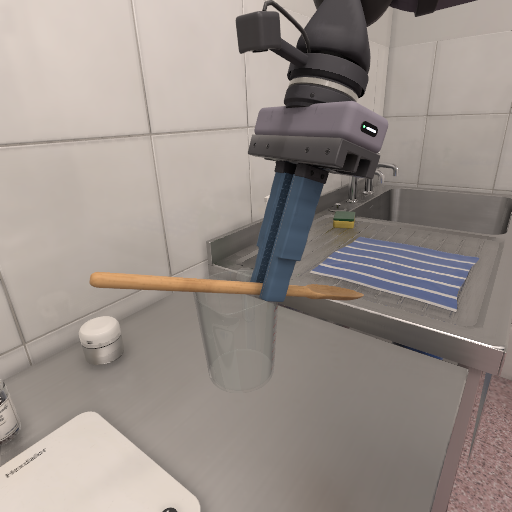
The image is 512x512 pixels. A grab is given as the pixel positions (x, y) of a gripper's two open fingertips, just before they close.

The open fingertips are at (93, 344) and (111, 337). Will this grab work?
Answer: No

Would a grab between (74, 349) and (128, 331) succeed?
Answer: Yes

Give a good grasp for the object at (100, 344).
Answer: [[74, 348], [127, 332]]

